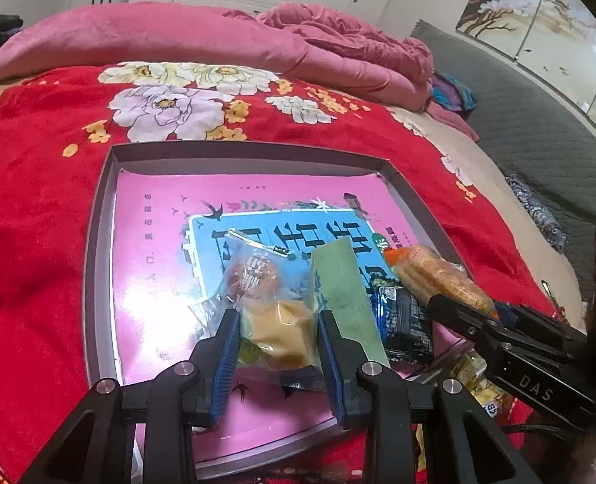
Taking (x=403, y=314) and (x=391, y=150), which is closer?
(x=403, y=314)

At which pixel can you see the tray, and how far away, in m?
(95, 280), 0.118 m

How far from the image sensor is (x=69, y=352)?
99 millimetres

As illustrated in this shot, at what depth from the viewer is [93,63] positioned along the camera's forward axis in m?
0.309

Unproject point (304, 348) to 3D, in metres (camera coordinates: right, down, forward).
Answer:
(0.003, 0.043, 0.104)

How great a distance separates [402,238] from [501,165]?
1384mm

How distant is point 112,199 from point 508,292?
475 millimetres

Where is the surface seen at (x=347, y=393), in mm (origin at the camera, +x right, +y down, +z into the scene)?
(15, 45, 70)

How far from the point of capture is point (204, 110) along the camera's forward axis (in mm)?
279

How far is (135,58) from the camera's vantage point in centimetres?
34.4

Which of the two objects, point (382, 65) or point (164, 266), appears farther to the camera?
point (382, 65)

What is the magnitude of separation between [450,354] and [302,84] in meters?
0.490

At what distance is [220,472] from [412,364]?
0.475 feet

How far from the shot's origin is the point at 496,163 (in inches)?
44.90

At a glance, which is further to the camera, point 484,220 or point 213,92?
point 484,220

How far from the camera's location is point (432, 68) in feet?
2.644

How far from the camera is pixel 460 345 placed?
0.182m

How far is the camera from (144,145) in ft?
0.607
